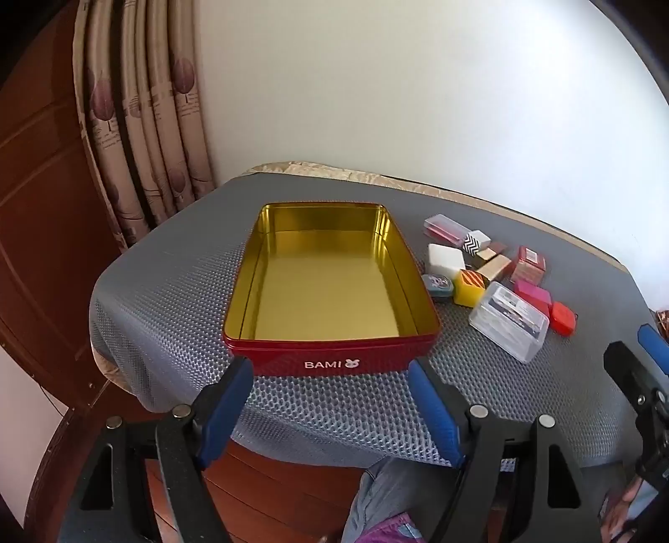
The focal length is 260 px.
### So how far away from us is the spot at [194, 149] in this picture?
about 688 mm

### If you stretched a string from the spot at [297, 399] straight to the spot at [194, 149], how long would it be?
about 855 mm

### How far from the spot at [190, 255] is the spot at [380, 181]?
about 474 mm

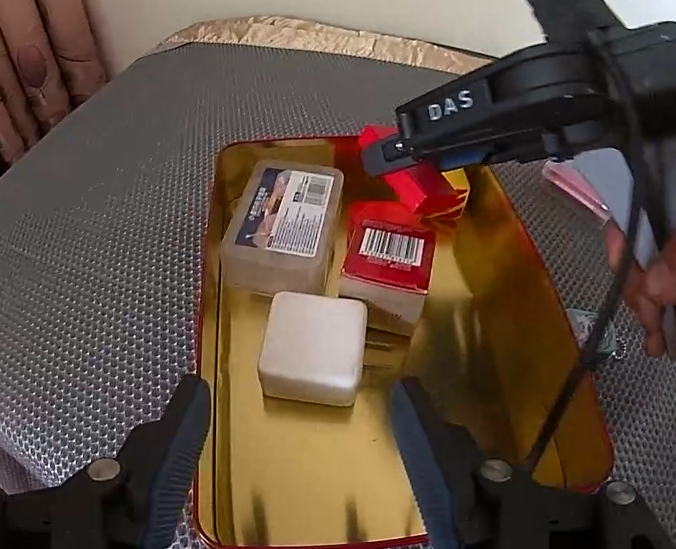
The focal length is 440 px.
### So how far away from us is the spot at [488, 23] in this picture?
about 494 mm

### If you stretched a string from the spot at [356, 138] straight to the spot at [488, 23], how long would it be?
about 359 mm

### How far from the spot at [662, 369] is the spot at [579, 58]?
about 241 mm

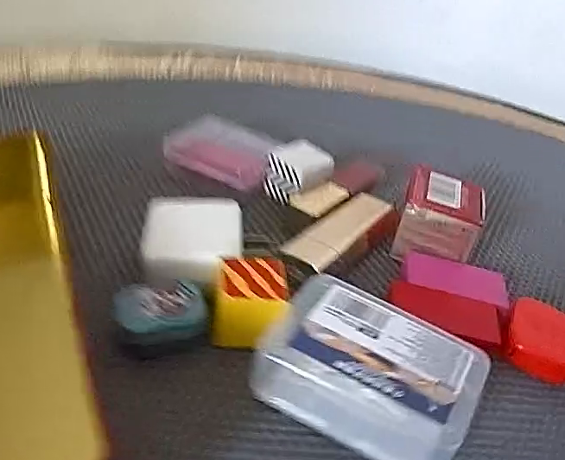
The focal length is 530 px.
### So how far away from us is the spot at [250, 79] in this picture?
about 543 mm

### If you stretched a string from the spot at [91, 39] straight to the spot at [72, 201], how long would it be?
about 327 mm

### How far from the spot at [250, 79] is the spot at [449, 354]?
about 397 mm

